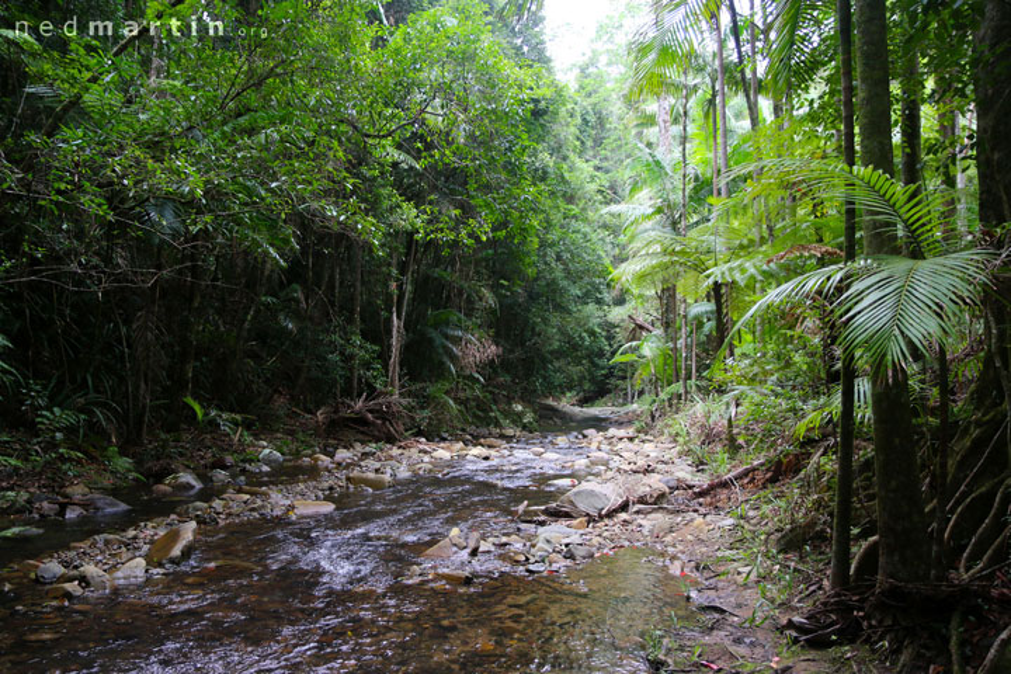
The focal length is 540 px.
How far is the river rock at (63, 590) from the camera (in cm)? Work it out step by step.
Edges: (47, 593), (83, 589)
Real span ≈ 23.8 cm
Span in the image = √((83 - 47)² + (593 - 589)²) = 36 px
Depth = focal length × real span / span in the image = 540 × 23.8 / 36 = 357.0 cm
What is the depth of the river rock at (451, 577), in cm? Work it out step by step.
Edges: (433, 575), (473, 580)
Real span ≈ 29.6 cm
Span in the image = √((473 - 433)² + (580 - 575)²) = 40 px
Depth = focal length × real span / span in the image = 540 × 29.6 / 40 = 399.6 cm
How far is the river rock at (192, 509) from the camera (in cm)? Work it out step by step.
Edges: (180, 512), (209, 505)
Real span ≈ 32.0 cm
Span in the image = √((209 - 180)² + (512 - 505)²) = 30 px
Depth = focal length × real span / span in the image = 540 × 32.0 / 30 = 576.0 cm
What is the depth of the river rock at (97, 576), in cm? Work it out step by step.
Edges: (79, 569), (110, 588)
Real span ≈ 25.5 cm
Span in the image = √((110 - 79)² + (588 - 569)²) = 36 px
Depth = focal length × real span / span in the image = 540 × 25.5 / 36 = 382.5 cm
